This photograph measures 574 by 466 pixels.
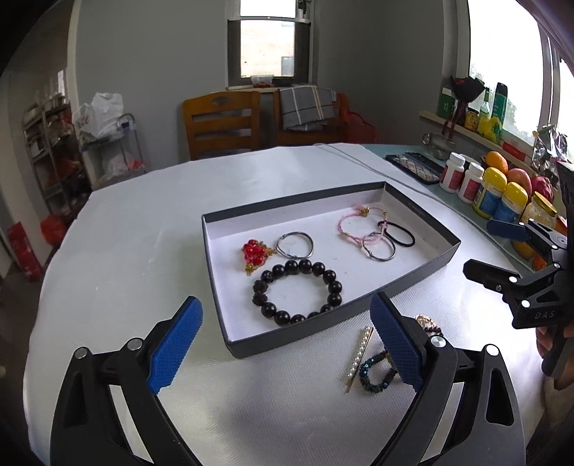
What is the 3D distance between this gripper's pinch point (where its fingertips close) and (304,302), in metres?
0.086

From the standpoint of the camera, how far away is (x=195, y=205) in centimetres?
34.7

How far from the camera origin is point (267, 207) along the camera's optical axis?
0.283 metres

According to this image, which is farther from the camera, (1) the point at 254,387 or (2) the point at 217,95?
(2) the point at 217,95

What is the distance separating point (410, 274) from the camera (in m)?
0.191

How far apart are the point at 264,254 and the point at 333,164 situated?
32.8 centimetres

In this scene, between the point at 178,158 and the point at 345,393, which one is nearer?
the point at 345,393

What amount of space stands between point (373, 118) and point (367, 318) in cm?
125.9

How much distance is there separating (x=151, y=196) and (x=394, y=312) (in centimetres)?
44.6

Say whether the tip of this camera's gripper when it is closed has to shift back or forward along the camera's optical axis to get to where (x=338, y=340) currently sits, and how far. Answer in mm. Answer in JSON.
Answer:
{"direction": "forward", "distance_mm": 50}

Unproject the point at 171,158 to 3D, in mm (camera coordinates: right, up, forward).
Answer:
(-674, 454, 1103)

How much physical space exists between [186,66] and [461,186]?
1272 mm

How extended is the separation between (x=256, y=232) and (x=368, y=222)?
0.535 ft

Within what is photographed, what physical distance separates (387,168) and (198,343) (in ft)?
1.723

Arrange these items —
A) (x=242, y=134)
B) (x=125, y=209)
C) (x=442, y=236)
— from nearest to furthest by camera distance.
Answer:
(x=442, y=236) → (x=125, y=209) → (x=242, y=134)

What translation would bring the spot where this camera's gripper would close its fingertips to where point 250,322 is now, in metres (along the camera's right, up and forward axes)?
(-0.033, -0.045, 0.061)

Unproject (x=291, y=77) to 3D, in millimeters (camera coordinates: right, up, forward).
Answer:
(30, 990, 1109)

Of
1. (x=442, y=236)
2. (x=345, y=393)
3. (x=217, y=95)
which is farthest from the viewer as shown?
(x=217, y=95)

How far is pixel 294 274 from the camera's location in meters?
0.237

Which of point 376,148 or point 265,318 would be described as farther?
point 376,148

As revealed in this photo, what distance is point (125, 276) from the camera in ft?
0.739

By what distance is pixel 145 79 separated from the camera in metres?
0.741

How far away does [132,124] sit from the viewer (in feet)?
2.651

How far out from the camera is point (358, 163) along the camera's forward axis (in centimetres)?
49.7

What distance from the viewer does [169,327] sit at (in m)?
0.078

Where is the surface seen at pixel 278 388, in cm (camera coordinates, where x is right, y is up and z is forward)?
(-0.7, -12.2, 14.7)

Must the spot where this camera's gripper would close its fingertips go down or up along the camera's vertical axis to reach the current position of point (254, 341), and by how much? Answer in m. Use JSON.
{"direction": "down", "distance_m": 0.041}
